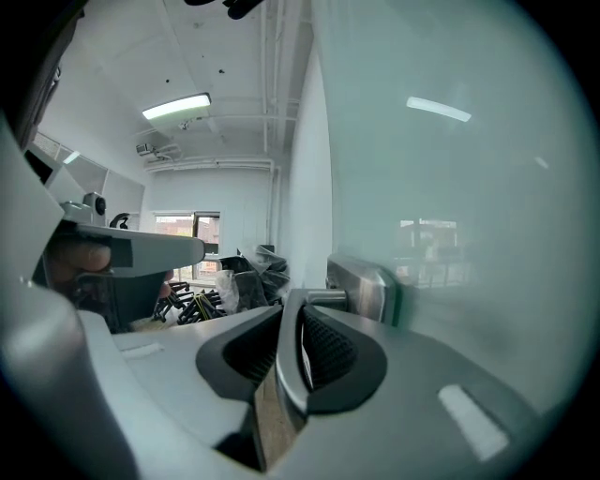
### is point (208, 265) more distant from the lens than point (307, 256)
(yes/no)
Yes

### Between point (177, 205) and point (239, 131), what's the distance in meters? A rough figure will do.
About 2.5 metres

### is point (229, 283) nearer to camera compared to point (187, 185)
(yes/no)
Yes

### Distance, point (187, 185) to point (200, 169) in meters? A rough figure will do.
About 0.5 metres

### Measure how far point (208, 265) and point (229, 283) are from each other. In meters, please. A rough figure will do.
About 2.5 metres

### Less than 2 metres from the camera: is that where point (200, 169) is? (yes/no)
No

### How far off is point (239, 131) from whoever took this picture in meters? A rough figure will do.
About 3.0 metres

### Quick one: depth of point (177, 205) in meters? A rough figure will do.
About 3.0 metres

